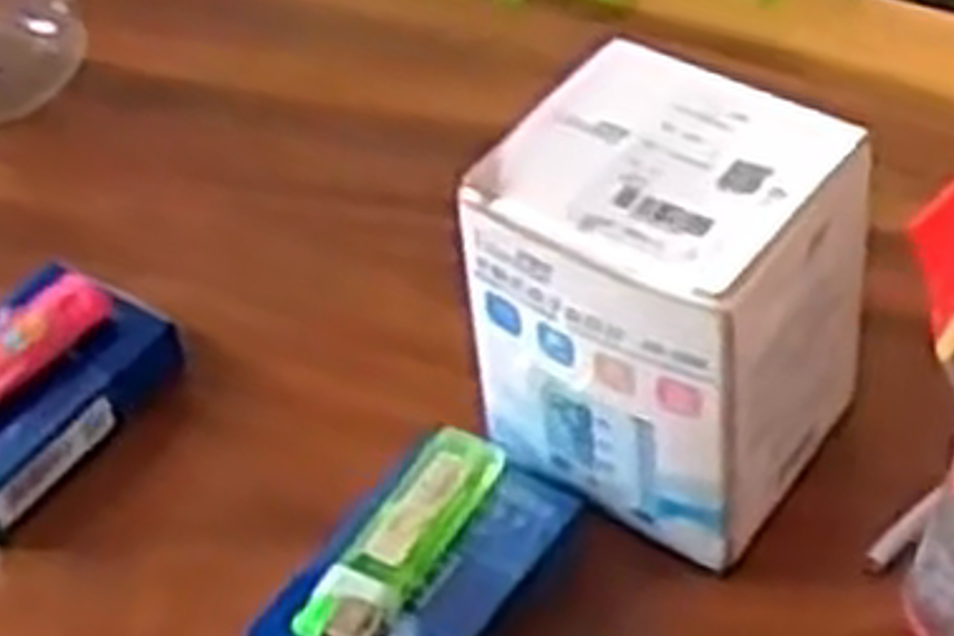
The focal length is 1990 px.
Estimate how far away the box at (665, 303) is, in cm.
58.3
